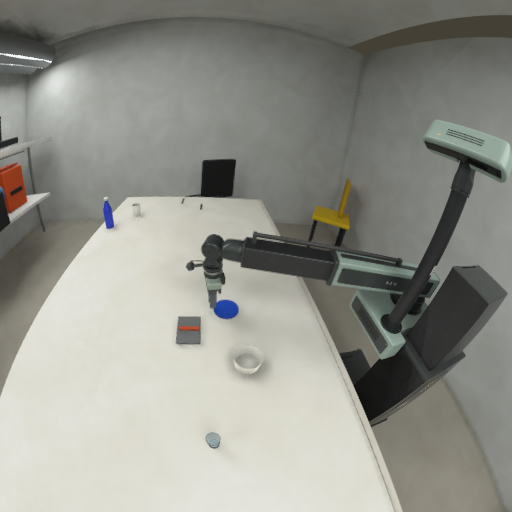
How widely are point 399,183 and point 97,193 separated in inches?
159.37

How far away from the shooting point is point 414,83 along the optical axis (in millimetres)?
1483

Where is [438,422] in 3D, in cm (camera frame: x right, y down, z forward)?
(142.5, 130.0, 97.5)

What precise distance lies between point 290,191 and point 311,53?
214.4cm

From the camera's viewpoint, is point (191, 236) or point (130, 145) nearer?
point (191, 236)

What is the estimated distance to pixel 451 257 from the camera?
1436 millimetres

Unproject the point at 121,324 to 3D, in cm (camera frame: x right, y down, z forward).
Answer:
(-52.4, 26.7, 73.6)

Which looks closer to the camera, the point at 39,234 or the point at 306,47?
the point at 306,47

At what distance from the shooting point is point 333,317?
193.4 cm

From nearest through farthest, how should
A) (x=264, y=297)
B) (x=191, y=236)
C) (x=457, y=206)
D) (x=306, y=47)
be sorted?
(x=457, y=206)
(x=264, y=297)
(x=191, y=236)
(x=306, y=47)

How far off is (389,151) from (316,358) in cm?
252.9

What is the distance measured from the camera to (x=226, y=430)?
0.494m

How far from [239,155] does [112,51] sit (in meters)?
2.461

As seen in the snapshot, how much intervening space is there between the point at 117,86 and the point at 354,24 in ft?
9.887

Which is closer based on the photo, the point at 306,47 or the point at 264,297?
the point at 264,297

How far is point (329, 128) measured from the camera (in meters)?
2.779

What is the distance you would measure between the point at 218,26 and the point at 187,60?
25.10 inches

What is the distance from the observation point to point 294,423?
0.530 meters

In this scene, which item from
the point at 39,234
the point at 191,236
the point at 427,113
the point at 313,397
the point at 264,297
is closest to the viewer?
the point at 313,397

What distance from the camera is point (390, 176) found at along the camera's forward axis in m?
2.177

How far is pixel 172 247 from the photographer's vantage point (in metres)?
1.232

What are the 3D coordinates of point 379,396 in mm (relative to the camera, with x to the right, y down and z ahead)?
(487, 555, 669)

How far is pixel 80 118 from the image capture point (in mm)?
2028
